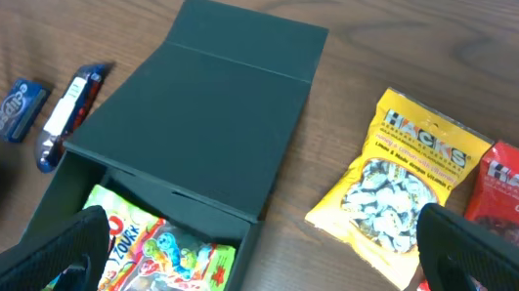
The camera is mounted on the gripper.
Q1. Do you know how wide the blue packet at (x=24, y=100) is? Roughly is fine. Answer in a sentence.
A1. The physical width of the blue packet at (x=24, y=100) comes out to 4 cm.

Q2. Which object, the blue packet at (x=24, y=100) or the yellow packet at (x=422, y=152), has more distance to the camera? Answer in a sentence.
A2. In terms of distance to the camera, between the blue packet at (x=24, y=100) and the yellow packet at (x=422, y=152) the larger belongs to the blue packet.

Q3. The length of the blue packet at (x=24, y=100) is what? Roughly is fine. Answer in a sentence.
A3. The actual length of the blue packet at (x=24, y=100) is close to 8 cm.

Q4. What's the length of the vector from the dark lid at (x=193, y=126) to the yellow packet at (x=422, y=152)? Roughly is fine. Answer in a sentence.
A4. The distance of the dark lid at (x=193, y=126) from the yellow packet at (x=422, y=152) is about 23 cm.

